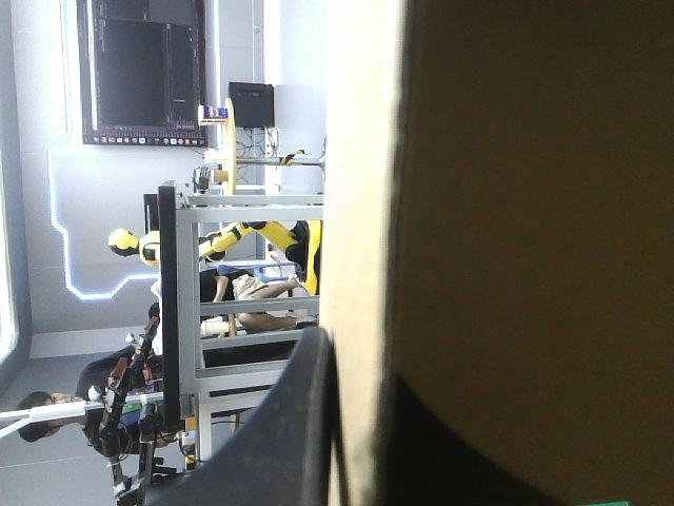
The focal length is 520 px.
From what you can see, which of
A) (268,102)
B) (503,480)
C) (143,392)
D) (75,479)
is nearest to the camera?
(503,480)

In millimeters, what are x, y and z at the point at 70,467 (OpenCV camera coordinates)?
(-1987, 1821, 3980)

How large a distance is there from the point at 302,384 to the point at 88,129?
18.769ft

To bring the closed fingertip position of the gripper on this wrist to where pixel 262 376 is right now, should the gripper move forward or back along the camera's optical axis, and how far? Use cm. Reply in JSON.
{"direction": "forward", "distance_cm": 204.9}

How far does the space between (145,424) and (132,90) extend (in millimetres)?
4149

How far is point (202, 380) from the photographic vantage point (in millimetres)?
2029

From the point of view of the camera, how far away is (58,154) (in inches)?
201.04

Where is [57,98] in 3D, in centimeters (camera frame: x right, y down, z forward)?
(-266.0, -124.1, 508.3)

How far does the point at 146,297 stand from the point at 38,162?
1.674 meters

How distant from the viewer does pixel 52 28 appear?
504.3cm

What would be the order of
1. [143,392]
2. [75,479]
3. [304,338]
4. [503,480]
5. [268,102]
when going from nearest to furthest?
[503,480]
[304,338]
[143,392]
[75,479]
[268,102]

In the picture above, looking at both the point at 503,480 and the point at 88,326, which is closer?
the point at 503,480

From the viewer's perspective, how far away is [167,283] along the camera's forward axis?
1.822m

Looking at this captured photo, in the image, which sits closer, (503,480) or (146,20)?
(503,480)

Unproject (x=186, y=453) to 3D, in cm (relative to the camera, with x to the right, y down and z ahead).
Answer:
(-64.3, 100.0, 231.5)

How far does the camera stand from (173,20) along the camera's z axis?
5376 mm

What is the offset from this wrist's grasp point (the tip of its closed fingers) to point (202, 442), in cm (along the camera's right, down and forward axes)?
(-53.2, 84.7, 202.1)

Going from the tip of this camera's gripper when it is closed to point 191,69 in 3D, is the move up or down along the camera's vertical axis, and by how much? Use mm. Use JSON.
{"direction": "up", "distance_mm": 1674}

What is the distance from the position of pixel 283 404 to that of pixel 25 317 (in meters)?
5.864

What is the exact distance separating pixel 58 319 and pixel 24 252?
74.0 centimetres

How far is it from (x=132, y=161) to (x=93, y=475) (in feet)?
9.461

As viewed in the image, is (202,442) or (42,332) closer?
(202,442)

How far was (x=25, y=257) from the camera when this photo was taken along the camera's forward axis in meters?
5.094

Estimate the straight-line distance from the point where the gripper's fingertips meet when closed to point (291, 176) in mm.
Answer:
5141

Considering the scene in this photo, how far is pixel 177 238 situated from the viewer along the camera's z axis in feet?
6.013

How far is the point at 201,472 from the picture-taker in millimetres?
66

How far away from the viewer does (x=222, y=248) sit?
12.812 feet
